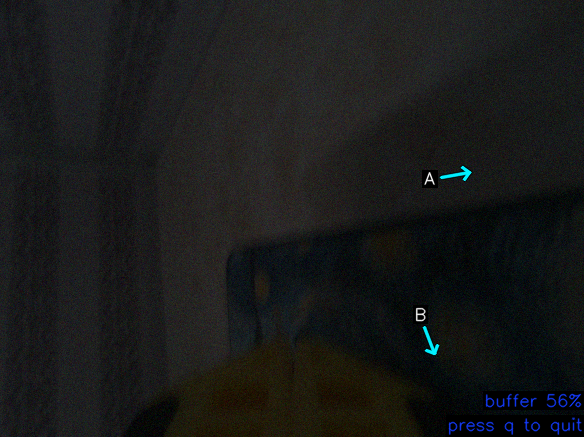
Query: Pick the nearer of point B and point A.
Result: point B
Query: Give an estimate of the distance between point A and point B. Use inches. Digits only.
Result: 3.7
